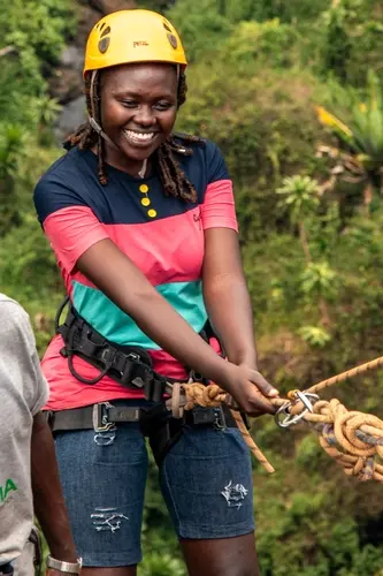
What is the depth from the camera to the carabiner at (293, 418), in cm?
563.7
